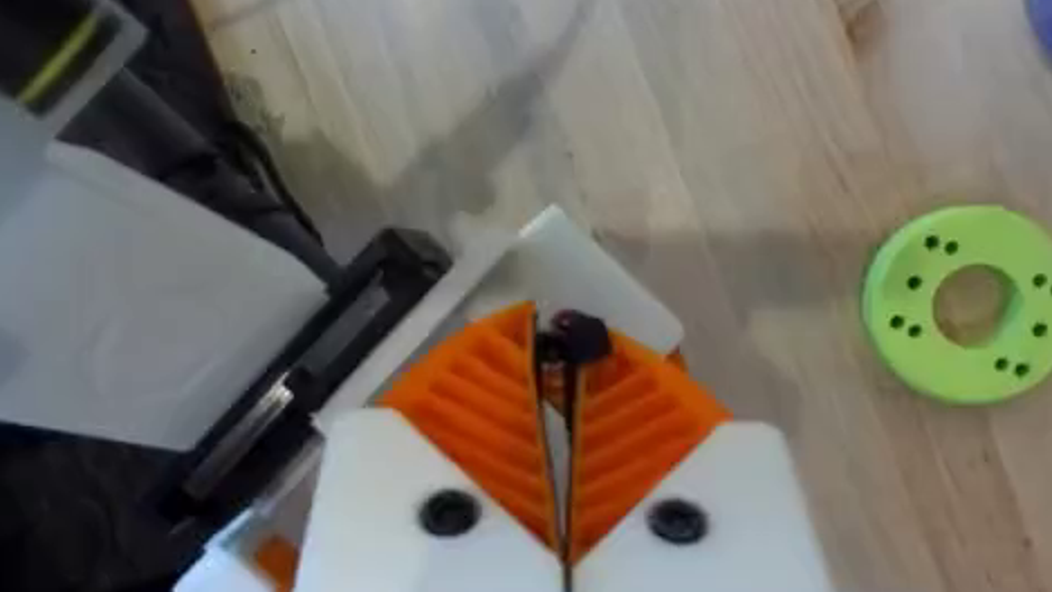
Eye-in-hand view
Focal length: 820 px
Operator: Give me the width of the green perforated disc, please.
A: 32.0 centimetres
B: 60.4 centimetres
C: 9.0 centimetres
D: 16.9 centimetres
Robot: C: 9.0 centimetres
